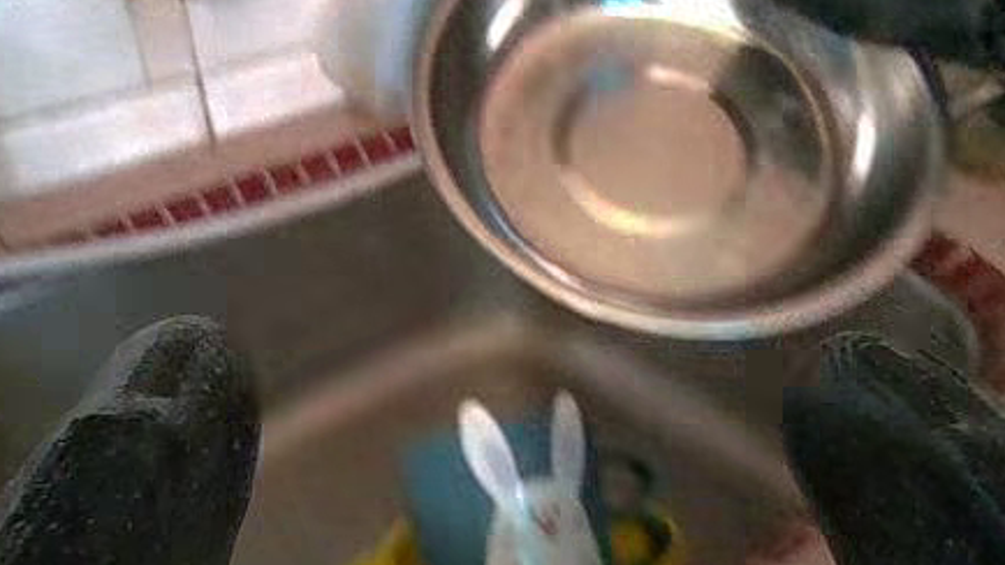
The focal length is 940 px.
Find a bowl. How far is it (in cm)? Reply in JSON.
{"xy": [693, 163], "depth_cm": 28.5}
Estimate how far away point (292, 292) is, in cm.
50.5
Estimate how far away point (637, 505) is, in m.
0.413
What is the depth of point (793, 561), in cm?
25.1
